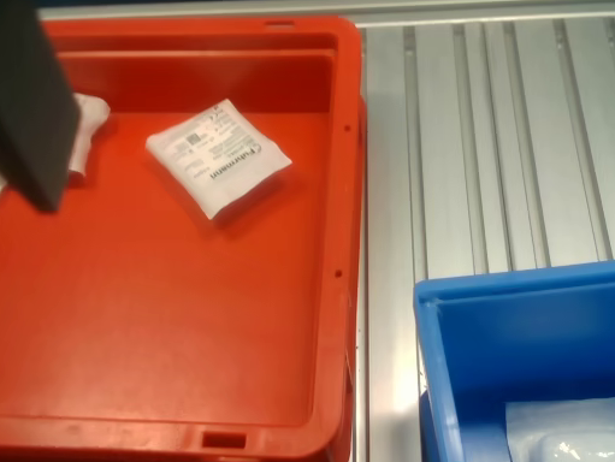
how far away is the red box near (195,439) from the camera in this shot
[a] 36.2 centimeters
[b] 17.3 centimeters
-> [a]
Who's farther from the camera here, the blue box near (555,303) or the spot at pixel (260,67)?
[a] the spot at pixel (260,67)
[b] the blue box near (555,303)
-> [a]
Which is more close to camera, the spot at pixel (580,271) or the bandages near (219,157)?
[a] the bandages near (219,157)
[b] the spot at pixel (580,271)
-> [b]
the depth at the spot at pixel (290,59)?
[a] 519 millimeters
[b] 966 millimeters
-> [a]
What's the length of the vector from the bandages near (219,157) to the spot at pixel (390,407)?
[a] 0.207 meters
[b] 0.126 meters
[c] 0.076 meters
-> [a]
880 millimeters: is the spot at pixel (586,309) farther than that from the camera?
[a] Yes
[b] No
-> [b]
